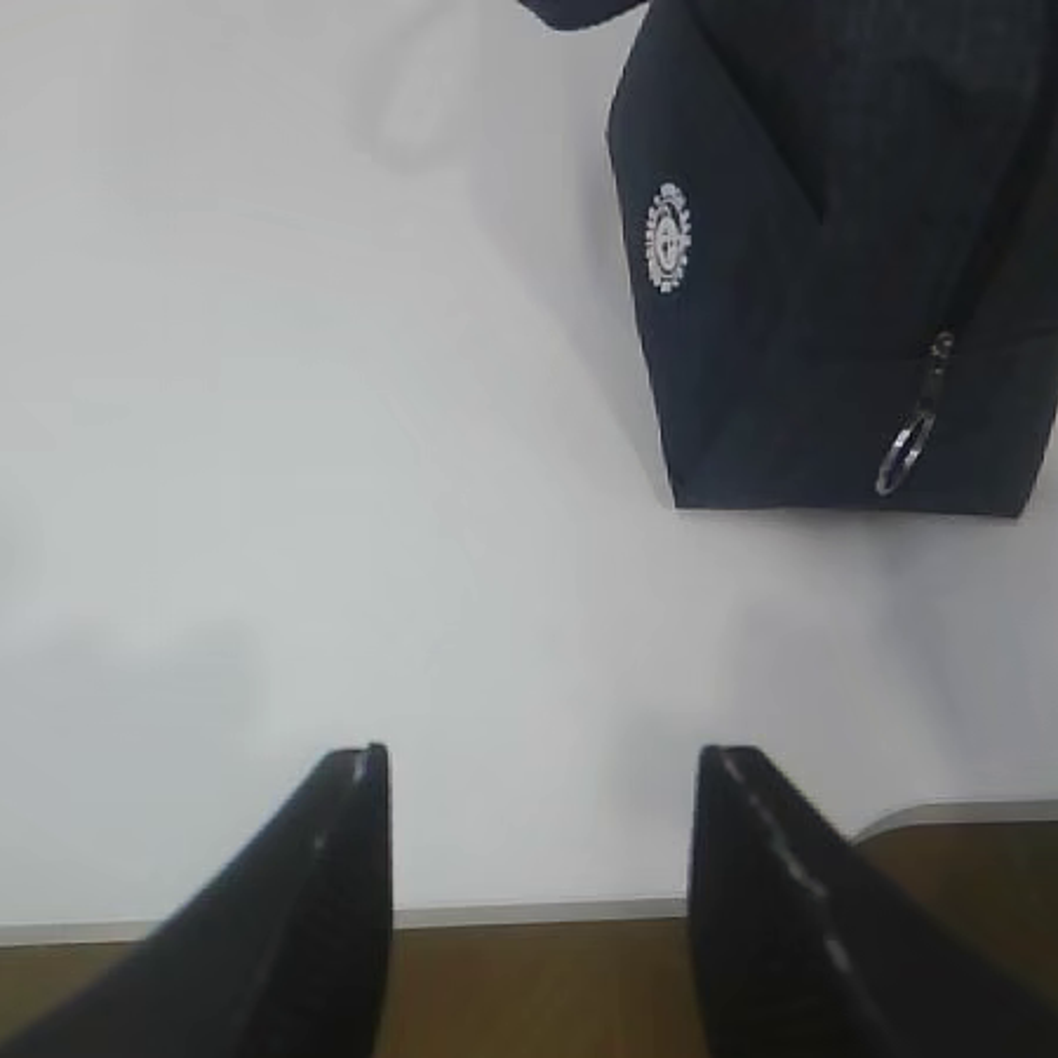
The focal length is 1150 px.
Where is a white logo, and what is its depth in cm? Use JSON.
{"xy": [671, 240], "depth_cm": 39.8}
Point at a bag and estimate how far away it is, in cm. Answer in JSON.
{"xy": [885, 201], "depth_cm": 30.9}
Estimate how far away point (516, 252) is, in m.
0.482
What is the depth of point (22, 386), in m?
0.425
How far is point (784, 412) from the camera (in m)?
0.371
